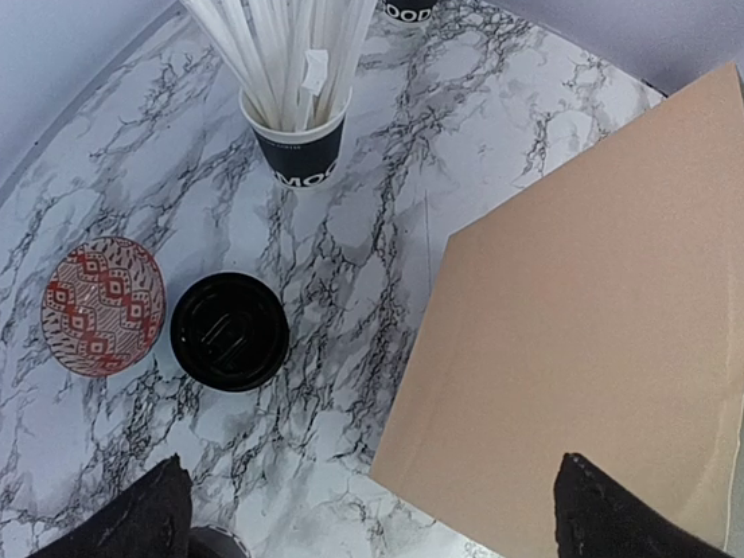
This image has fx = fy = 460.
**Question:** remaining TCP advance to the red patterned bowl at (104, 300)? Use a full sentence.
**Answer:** Only counting the approach direction, the red patterned bowl is forward of the fingertip plane by 24.7 cm.

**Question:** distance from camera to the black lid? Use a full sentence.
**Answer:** The z-distance from the camera to the black lid is 34.0 cm.

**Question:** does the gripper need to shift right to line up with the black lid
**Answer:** no

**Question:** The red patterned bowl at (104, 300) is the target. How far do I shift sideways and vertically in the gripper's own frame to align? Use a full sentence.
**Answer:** The in-plane displacement from the gripper axis to the red patterned bowl at (104, 300) amounts to 23.8 cm to the left and 10.2 cm down.

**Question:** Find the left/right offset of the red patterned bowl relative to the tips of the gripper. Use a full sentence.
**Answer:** The TCP must translate sideways to align with the red patterned bowl, by 23.8 cm to the left.

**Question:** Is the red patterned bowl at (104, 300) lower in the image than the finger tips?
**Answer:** No.

